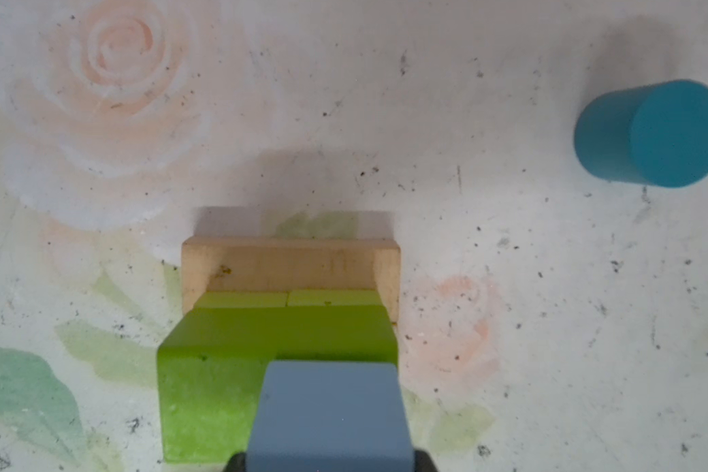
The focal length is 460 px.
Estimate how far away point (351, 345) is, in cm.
11.5
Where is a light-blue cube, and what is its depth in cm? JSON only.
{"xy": [331, 455], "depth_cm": 8.2}
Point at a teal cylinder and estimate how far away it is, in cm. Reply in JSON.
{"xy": [653, 131], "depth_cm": 13.5}
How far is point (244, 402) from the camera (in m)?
0.114
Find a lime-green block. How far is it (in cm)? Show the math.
Location: (303, 296)
Opposite edges: (287, 297), (379, 297)
Span in pixels = 379 - 287 = 92 px
Real span: about 3.0 cm
Distance from the camera = focal length * real span / span in pixels = 460 * 3.0 / 92 = 15.0 cm
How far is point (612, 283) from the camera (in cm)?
17.3
